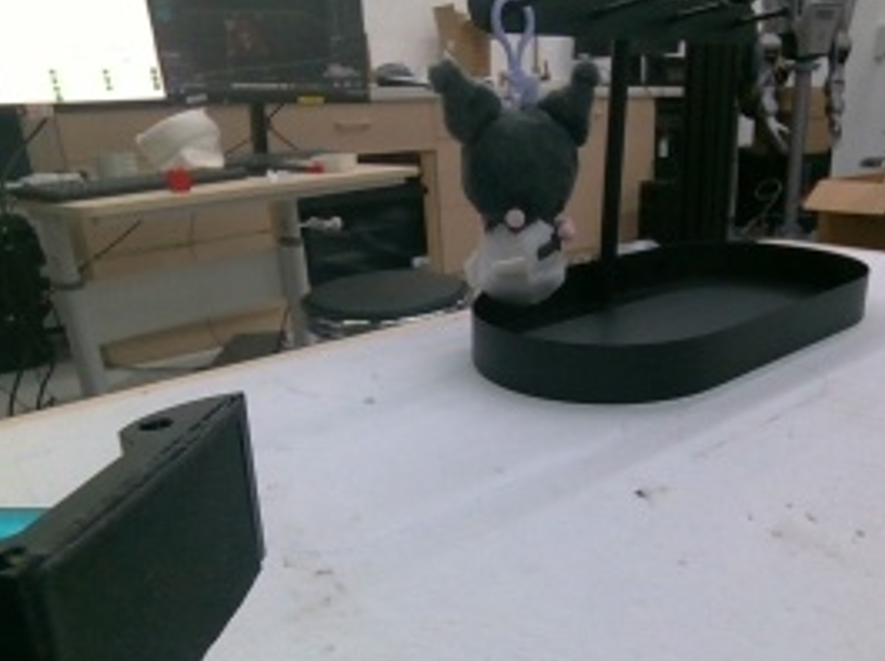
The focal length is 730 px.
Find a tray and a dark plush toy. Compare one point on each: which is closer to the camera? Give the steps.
Tray: at (666, 318), depth ~ 46.9 cm
Dark plush toy: at (519, 141), depth ~ 36.5 cm
Depths: 36.5 < 46.9
Closer: dark plush toy
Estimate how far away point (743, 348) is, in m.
0.364
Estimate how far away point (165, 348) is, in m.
2.324
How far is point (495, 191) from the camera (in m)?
0.375
